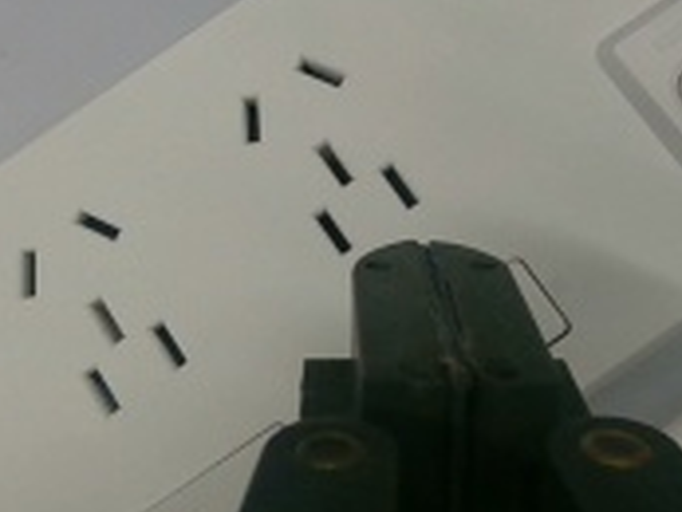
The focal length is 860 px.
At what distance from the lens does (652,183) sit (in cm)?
12.9

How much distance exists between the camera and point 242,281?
0.14 meters

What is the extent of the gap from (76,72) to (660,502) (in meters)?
0.14

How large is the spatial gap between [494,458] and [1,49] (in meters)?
0.14

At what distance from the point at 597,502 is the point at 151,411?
3.32 inches

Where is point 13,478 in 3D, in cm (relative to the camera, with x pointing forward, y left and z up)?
(13.4, 5.1, -3.5)

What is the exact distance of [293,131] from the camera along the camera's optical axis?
5.46 inches

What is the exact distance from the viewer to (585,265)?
0.13 meters

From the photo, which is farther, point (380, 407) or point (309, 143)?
point (309, 143)

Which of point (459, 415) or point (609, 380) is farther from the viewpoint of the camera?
point (609, 380)

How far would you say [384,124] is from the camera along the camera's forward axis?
5.39 inches

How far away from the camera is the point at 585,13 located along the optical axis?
135 mm

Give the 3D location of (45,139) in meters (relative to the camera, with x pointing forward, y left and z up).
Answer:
(0.145, 0.050, 0.020)

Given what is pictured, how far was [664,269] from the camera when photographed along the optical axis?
0.13 meters

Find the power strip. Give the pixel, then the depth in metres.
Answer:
[108,281], 0.138 metres

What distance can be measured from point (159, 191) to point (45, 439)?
0.142ft

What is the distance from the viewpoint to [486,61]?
13.6 cm
